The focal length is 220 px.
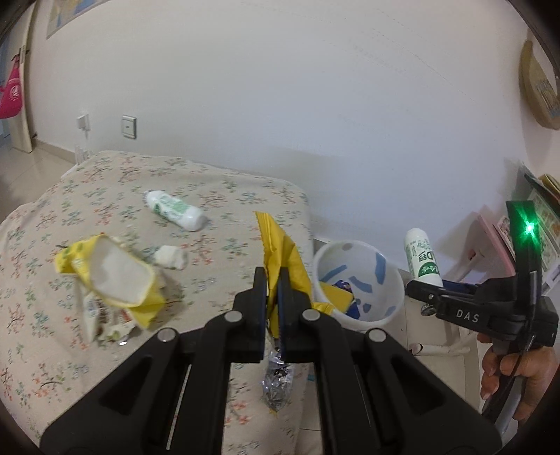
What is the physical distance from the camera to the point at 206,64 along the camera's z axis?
464 mm

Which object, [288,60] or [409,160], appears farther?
[409,160]

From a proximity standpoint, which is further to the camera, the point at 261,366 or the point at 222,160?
the point at 222,160

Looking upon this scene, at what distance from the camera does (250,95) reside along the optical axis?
19.70 inches

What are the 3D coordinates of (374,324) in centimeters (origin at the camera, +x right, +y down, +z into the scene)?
(15.6, 15.8, 27.0)

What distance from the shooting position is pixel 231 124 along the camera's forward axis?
1.846ft

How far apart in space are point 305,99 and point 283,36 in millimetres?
181

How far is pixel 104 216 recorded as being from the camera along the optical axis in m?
0.29

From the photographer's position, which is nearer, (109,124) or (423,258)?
(423,258)

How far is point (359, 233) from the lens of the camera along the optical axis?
663mm

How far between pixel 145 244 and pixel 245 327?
276mm

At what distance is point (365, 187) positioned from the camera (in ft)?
1.86

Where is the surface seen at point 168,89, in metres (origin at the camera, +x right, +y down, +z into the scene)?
(-0.324, -0.412, 0.529)

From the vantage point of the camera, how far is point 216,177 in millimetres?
417

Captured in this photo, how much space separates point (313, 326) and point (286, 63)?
1.809 ft

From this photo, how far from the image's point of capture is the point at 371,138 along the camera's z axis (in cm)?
48.2

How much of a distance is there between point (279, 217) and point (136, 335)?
0.975ft

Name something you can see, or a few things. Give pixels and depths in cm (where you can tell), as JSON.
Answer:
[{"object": "white trash bucket", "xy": [363, 271], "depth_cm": 43.2}, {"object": "yellow snack wrapper", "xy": [280, 242]}, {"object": "torn yellow bag", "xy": [116, 277], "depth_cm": 16.4}, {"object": "crumpled tissue", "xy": [172, 257], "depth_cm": 26.2}, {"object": "floral cover", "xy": [88, 196], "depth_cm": 31.3}]
